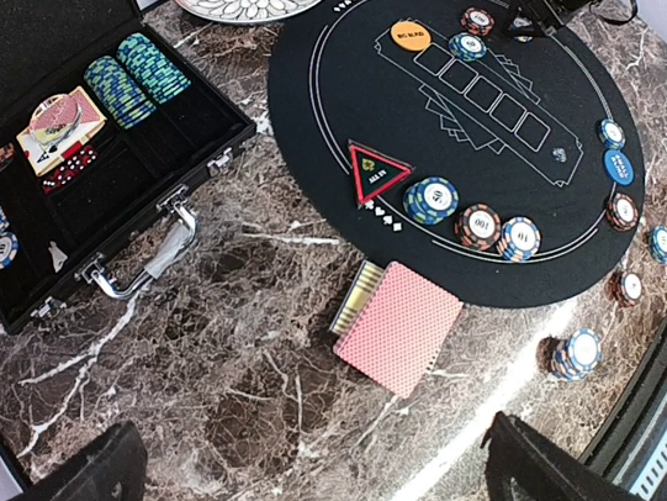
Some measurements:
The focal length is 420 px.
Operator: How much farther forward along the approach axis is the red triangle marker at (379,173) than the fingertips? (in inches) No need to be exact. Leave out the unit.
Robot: 12
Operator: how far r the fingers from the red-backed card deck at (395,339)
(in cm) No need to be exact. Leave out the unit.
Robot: 23
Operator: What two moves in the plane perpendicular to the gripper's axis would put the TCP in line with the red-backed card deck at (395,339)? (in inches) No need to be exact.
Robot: right: 3, down: 5
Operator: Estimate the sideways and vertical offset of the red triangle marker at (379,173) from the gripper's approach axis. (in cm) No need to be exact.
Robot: right: 6, down: 3
